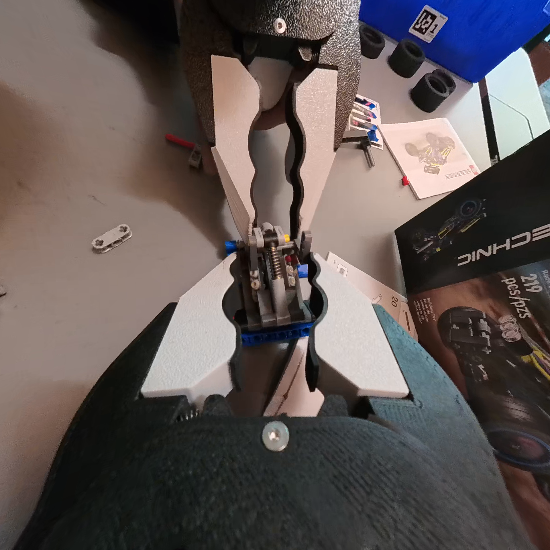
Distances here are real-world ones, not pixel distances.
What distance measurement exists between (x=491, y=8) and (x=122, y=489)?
56.8cm

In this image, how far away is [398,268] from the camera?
0.22m

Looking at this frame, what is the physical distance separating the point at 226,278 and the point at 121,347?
0.09m

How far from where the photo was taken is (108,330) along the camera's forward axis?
0.14 m

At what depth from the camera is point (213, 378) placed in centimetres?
6.6

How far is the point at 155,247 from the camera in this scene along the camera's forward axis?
162mm

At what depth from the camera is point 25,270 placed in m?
0.14

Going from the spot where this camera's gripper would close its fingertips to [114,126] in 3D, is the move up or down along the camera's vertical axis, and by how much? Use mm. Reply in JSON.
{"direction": "up", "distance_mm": 101}

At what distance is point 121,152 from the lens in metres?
0.17

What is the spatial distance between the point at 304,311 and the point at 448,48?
495mm

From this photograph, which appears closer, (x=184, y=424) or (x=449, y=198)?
(x=184, y=424)

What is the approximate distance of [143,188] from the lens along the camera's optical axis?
0.564 ft

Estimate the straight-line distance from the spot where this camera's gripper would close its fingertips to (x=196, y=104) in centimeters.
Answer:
9.1

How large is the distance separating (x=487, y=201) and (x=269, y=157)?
17.1cm

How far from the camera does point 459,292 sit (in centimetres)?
16.7

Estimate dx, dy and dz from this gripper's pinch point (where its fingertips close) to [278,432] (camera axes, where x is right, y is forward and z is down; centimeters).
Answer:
(0.1, -10.1, 5.0)

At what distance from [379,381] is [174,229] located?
16.0cm

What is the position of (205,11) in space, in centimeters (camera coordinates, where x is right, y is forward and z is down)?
(-3.3, 11.0, -12.6)

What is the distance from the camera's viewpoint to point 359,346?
75mm

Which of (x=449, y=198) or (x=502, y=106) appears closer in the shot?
(x=449, y=198)

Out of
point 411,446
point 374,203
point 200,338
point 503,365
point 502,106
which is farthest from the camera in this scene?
point 502,106

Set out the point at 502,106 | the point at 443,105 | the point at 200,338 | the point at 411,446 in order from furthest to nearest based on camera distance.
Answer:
1. the point at 502,106
2. the point at 443,105
3. the point at 200,338
4. the point at 411,446

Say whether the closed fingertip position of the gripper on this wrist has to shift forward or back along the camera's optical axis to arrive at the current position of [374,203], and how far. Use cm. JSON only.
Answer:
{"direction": "forward", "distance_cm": 8.6}

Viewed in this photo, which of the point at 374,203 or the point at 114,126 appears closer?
the point at 114,126

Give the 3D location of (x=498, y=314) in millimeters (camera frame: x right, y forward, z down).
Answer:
(141, 145, 25)

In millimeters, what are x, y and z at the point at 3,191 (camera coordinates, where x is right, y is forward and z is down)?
(-170, 144, -52)

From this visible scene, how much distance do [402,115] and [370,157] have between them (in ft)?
0.38
